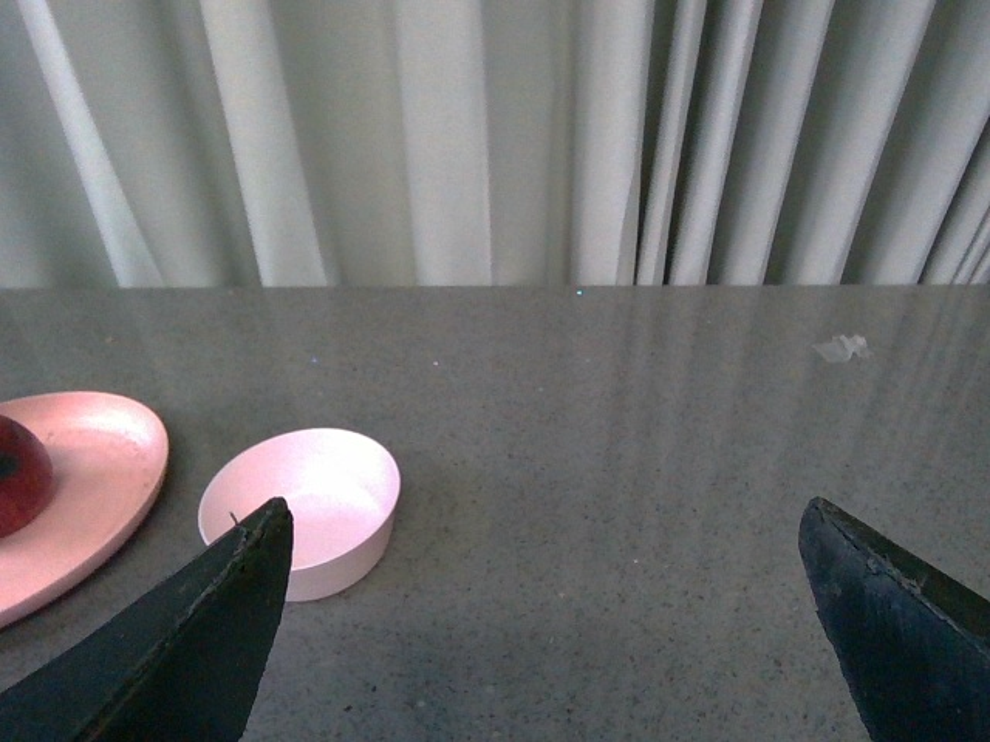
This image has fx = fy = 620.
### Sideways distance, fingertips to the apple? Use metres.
Left by 0.319 meters

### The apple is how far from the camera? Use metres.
0.403 meters

